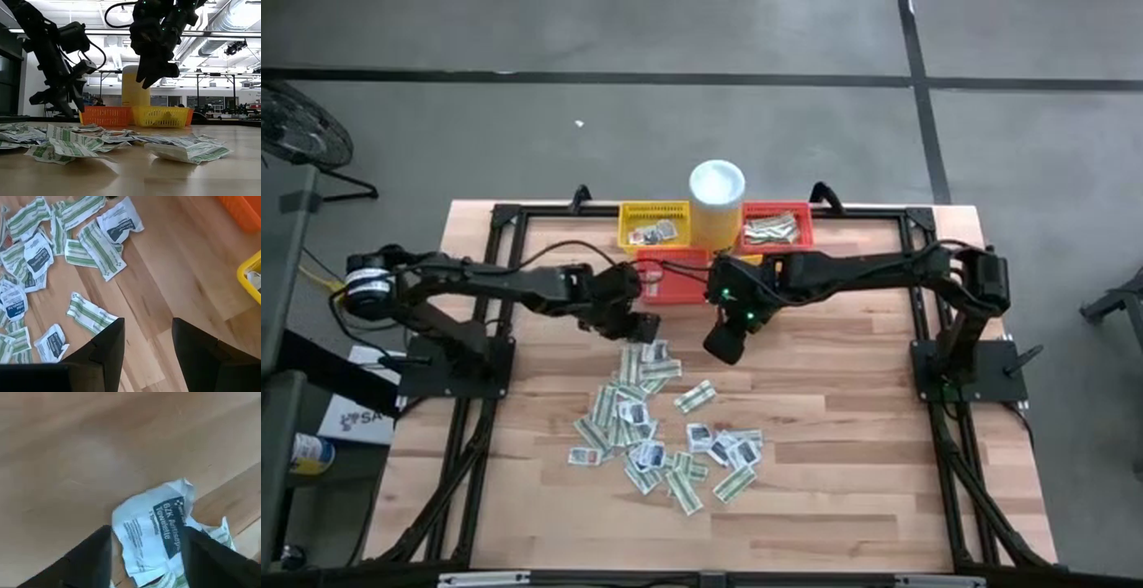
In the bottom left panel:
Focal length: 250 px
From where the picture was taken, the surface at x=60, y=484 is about 118 mm away.
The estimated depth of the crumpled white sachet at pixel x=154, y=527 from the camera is 147 mm.
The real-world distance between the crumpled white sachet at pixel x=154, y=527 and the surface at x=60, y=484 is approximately 60 mm.
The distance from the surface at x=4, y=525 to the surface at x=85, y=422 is 60 mm.
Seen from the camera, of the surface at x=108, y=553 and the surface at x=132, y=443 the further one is the surface at x=132, y=443.
